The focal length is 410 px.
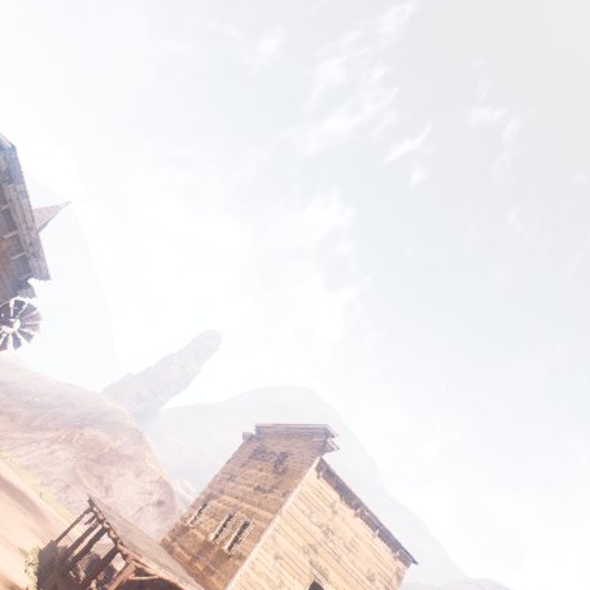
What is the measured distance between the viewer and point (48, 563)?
2286 cm

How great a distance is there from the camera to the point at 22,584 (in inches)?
775

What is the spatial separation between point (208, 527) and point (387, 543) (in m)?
9.45

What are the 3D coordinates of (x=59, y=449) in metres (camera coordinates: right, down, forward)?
(-30.32, 20.43, 58.35)

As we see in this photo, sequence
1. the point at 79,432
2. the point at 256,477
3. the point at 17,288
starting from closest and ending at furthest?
the point at 17,288 → the point at 256,477 → the point at 79,432

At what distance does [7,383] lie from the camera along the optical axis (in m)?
74.6

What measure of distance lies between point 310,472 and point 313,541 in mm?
2972

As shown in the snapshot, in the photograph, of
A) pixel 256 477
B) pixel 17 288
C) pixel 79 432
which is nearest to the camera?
pixel 17 288

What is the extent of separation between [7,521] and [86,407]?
51336 millimetres

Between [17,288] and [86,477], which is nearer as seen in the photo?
[17,288]

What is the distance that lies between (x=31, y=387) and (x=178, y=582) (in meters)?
72.4

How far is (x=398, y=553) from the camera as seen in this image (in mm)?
21012

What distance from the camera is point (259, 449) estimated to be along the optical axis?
26.0m

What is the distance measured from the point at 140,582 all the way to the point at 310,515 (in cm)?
1106

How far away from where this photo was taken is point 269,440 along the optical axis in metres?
26.2

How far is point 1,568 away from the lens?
63.6ft

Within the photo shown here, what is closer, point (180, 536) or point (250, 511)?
point (250, 511)

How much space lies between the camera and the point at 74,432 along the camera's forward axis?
63453mm

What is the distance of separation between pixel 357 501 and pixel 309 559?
349 centimetres

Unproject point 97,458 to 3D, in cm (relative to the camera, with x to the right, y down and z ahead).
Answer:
(-2578, 2207, 5897)

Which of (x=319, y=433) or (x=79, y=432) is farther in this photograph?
(x=79, y=432)

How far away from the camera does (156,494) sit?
194 ft

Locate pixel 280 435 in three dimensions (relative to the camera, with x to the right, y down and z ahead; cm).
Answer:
(-63, 864, 2561)
